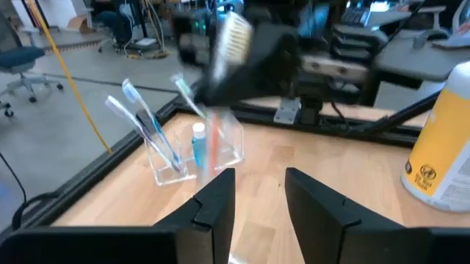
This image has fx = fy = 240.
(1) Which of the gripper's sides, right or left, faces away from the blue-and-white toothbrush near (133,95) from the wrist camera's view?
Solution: right
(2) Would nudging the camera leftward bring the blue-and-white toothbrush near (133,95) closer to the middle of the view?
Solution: yes
